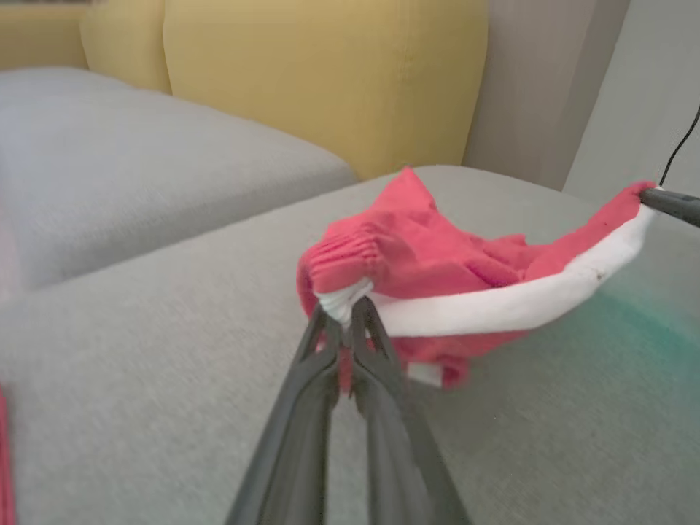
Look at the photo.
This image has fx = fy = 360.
Point [346, 36] lies at roughly 70.4cm from the camera.
Point [206, 322] lies at roughly 24.0cm from the camera.
Point [428, 183] lies at roughly 52.8cm from the camera.
Point [537, 440] lies at roughly 18.6cm from the camera.
